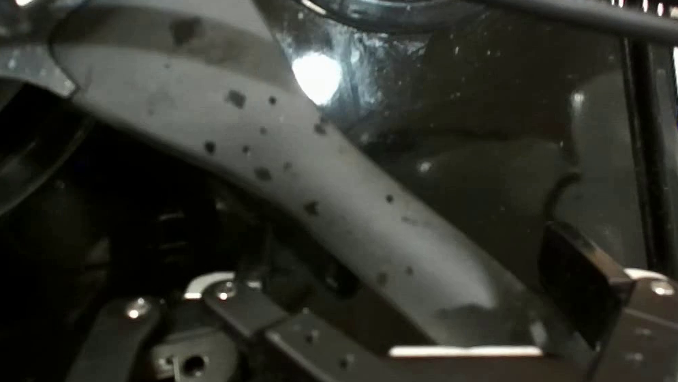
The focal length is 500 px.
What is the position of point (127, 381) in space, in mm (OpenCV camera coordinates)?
(-37, 33, 85)

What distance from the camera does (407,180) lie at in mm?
239

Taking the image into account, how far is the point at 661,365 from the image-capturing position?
88mm

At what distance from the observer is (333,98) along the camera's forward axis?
22.2 centimetres

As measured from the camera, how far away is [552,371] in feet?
0.309

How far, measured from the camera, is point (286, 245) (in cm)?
21.8

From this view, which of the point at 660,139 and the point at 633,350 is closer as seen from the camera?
the point at 633,350

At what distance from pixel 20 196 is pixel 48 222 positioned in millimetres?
14

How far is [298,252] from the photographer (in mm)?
220

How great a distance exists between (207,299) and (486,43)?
0.198 meters

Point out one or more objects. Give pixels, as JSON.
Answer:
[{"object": "speckled handle", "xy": [287, 145]}]

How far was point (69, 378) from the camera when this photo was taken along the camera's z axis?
85mm

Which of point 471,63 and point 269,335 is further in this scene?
point 471,63

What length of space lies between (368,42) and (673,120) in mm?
187

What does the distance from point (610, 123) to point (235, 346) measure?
0.256 meters

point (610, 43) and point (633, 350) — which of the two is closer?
point (633, 350)

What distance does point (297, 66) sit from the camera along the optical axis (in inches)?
8.46

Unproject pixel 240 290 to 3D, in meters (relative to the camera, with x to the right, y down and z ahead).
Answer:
(-0.023, 0.023, 0.115)
